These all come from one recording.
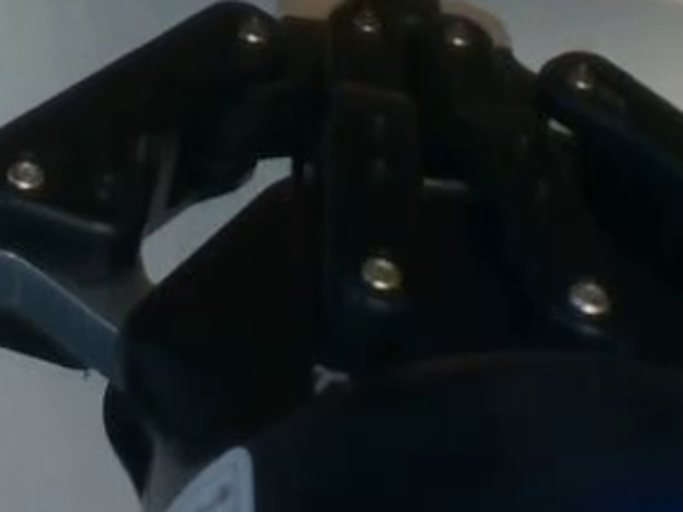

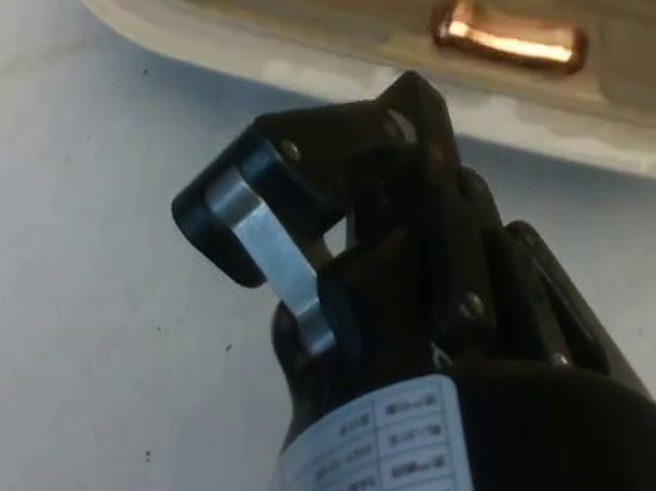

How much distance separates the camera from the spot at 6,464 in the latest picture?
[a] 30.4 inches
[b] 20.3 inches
b
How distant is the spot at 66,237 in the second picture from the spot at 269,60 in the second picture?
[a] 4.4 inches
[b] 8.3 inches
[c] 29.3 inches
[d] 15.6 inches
b
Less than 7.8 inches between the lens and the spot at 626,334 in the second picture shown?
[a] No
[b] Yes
a
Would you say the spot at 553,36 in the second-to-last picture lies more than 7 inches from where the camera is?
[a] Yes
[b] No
a
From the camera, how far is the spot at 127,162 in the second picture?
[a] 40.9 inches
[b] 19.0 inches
b
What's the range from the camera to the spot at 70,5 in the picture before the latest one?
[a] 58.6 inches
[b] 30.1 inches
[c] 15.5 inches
c
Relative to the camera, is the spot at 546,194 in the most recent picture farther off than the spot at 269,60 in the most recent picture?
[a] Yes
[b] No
a
